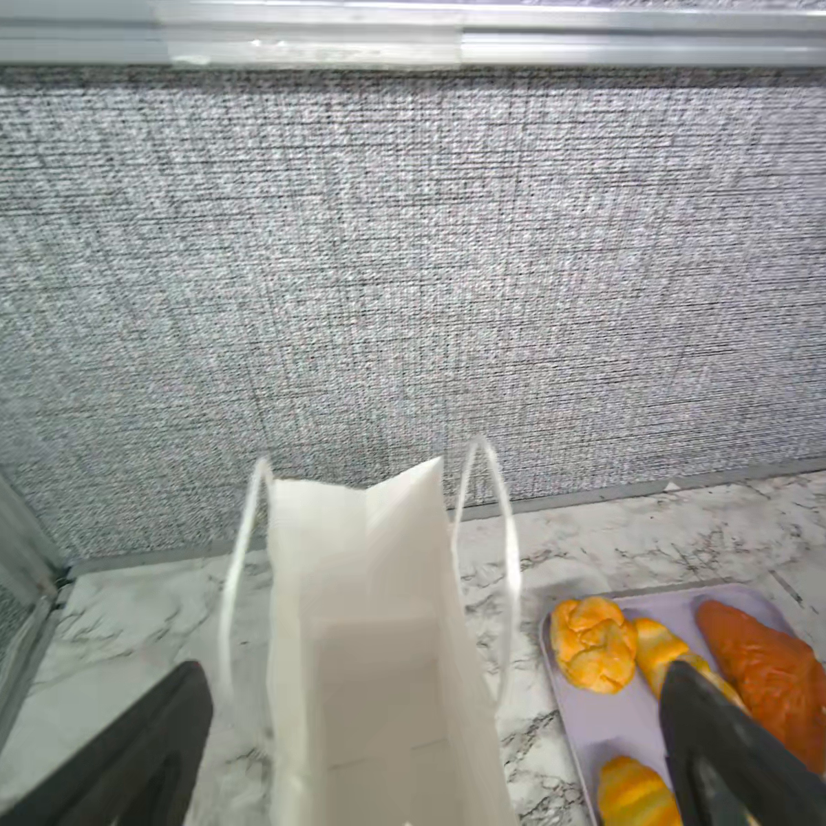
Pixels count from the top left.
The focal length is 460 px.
Input: Do you know how wide the croissant located at x=591, y=634 is, in inches? Roughly is fine.
Output: About 3 inches
Input: Q: distance between the croissant located at x=591, y=634 and the white paper bag located at x=385, y=735, in inches? Roughly is fine.
Output: About 8 inches
